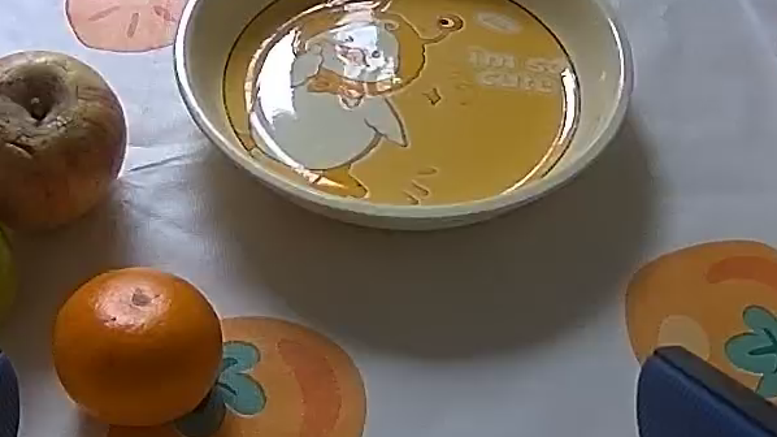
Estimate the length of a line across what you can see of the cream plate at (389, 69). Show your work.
Actual size ≈ 19.4 cm
Opposite edges: (176, 49), (629, 90)
Size in the image = √((629 - 176)² + (90 - 49)²) = 455 px
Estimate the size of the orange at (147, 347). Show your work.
Actual size ≈ 5.6 cm
Opposite edges: (52, 347), (221, 347)
Size in the image = 221 - 52 = 169 px
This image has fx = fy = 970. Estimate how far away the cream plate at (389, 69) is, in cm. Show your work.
Distance = focal length × actual size / size in the image = 970 × 19.4 / 455 = 41.4 cm
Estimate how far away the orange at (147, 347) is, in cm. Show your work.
Distance = focal length × actual size / size in the image = 970 × 5.6 / 169 = 32.1 cm
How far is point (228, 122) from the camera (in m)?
0.413
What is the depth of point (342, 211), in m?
0.353
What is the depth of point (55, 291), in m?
0.366
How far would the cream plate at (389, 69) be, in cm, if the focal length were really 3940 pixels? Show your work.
Distance = focal length × actual size / size in the image = 3940 × 19.4 / 455 = 168.0 cm
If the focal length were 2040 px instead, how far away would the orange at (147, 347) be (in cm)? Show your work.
Distance = focal length × actual size / size in the image = 2040 × 5.6 / 169 = 67.6 cm
